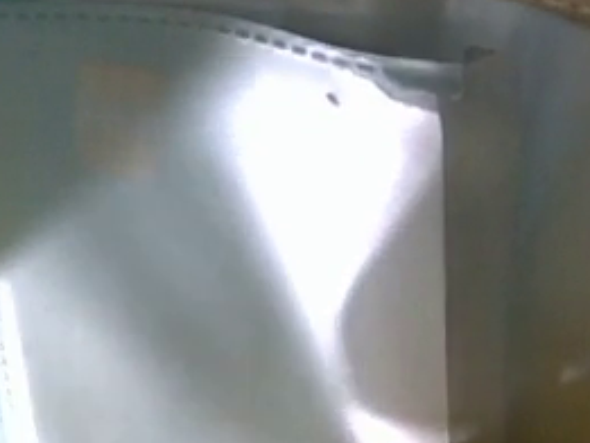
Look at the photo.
Estimate the camera's range to pixel column 249, row 139. In m, please. Round it. Reply in plain English.
Close to 0.08 meters.
In this picture, how far from the camera is pixel column 179, row 100, in m? Round it. Reply in plain English.
I'd say 0.08 meters.
For this image, is pixel column 258, row 209 less than 0.2 meters away from the camera?
yes
